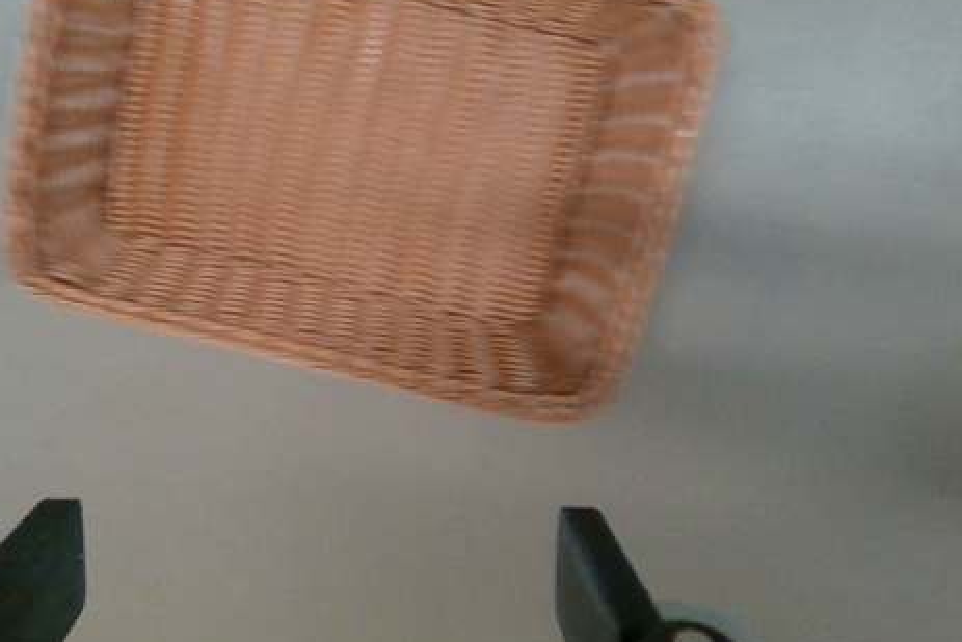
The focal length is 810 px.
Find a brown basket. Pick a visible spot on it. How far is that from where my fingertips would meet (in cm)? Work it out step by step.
Where the fingertips would meet: at (321, 550), depth ~ 16.4 cm
Brown basket: at (350, 131), depth ~ 47.3 cm
Forward = object depth - fingertip depth = 47.3 - 16.4 = 30.9 cm
Right of the fingertips ~ -0.3 cm
Down from the fingertips ~ -12.9 cm
Total distance = sqrt(forward**2 + right**2 + down**2) = sqrt(30.9**2 + (-0.3)**2 + (-12.9)**2) = 33.5 cm
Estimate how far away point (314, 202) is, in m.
0.482
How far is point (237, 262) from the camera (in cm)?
48.6
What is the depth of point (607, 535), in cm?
13.8
